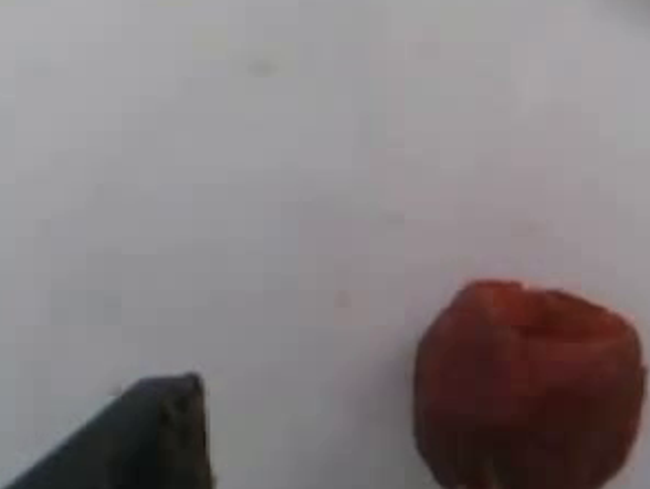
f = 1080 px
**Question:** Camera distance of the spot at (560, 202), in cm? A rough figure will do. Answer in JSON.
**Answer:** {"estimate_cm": 14}

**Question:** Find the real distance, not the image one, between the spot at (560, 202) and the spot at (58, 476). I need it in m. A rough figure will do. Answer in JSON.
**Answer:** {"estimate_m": 0.07}

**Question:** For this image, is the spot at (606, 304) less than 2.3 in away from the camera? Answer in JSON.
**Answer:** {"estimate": false}

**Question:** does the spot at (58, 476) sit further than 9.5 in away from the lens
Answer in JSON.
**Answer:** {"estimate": false}

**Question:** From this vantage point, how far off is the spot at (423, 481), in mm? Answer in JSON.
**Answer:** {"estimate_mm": 149}

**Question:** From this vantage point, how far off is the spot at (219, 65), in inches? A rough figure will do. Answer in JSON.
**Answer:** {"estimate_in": 6}

